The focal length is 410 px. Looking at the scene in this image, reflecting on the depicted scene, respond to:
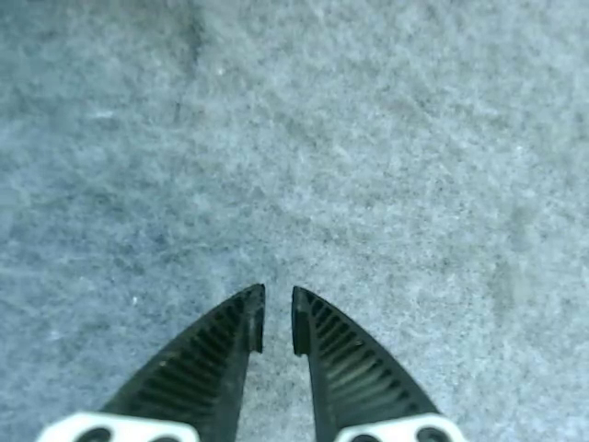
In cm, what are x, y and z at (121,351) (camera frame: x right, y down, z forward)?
(-5.3, 3.7, 11.9)

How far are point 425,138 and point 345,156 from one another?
2.9 centimetres

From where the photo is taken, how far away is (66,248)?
0.387ft

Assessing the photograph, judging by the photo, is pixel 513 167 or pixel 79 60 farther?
pixel 513 167

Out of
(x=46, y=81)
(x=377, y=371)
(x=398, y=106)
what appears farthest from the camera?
(x=398, y=106)

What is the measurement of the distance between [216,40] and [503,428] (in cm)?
15.9

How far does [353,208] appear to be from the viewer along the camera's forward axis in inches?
5.33

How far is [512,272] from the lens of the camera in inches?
5.74

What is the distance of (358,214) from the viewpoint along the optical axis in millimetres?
136

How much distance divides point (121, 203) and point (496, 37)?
0.458 feet

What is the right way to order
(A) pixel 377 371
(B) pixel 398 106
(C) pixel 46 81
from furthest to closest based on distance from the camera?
1. (B) pixel 398 106
2. (C) pixel 46 81
3. (A) pixel 377 371

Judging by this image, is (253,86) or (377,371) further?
(253,86)

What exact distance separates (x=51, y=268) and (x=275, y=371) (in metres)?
0.071

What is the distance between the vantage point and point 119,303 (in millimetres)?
120

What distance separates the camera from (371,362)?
0.086 metres

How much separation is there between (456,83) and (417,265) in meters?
0.065

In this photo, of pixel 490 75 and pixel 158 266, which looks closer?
pixel 158 266

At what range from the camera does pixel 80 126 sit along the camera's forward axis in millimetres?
121

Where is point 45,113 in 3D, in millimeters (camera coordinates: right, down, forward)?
(-75, -31, 119)

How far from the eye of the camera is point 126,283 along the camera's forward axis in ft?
0.395

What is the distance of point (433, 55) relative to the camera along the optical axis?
14.4 cm

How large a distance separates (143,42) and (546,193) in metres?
0.145

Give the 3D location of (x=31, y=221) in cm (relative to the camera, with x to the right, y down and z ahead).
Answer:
(-7.7, 0.0, 11.7)
